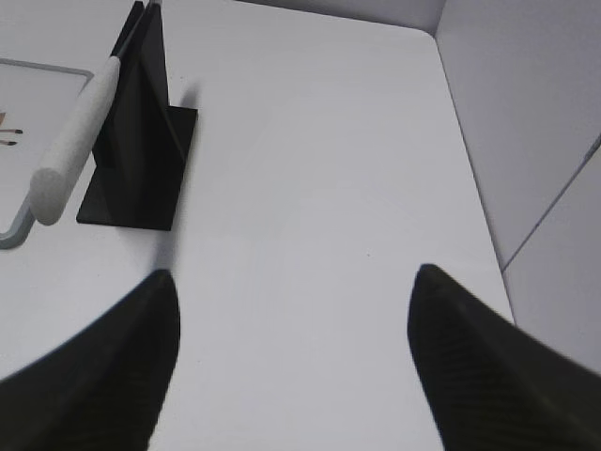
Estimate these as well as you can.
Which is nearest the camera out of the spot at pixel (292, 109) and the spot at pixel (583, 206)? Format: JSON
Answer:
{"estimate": "spot at pixel (583, 206)"}
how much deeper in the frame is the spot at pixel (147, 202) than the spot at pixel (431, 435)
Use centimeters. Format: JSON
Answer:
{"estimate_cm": 8.0}
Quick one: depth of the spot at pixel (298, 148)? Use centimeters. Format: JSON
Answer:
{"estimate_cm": 49.9}
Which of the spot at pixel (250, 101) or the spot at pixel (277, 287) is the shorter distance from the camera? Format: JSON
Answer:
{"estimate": "spot at pixel (277, 287)"}
